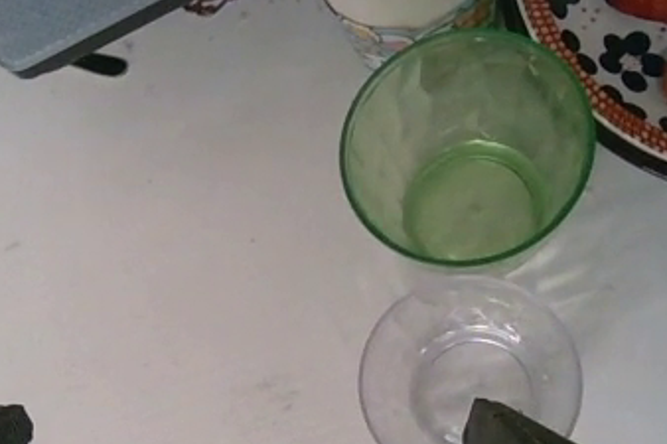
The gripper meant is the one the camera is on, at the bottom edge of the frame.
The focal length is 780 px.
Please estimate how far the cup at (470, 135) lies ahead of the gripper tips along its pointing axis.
approx. 20.0 cm
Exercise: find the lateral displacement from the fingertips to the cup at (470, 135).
10.3 cm to the right
